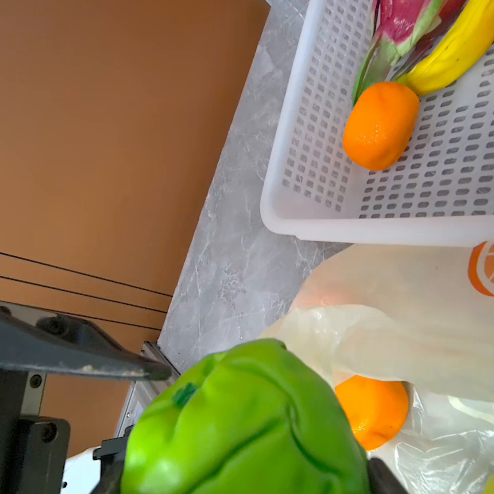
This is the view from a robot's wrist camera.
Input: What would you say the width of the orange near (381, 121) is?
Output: 5.9 centimetres.
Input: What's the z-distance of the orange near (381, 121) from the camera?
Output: 30.9 centimetres.
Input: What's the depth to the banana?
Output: 29.0 centimetres.
